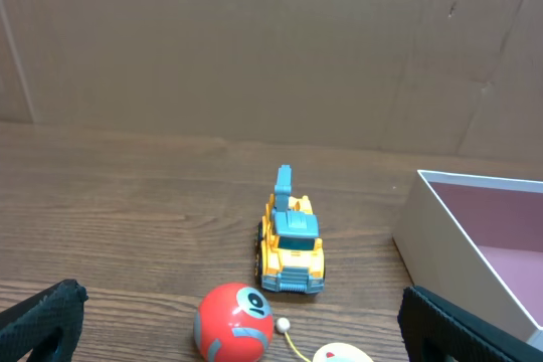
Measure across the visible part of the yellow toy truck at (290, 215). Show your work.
True size ≈ 12.7 cm
Edges: (290, 167), (290, 291)
Size in pixels = 291 - 167 = 124 px
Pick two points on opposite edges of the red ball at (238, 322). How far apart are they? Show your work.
True size ≈ 5.5 cm
Edges: (194, 322), (273, 322)
Size in pixels = 273 - 194 = 79 px
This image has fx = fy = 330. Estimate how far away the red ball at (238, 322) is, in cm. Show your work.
Depth = focal length · true size / size in pixels = 330 · 5.5 / 79 = 23.0 cm
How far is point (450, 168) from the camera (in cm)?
57.4
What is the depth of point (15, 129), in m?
0.607
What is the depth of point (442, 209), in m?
0.286
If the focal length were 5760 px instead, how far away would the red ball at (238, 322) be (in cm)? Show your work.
Depth = focal length · true size / size in pixels = 5760 · 5.5 / 79 = 401.0 cm
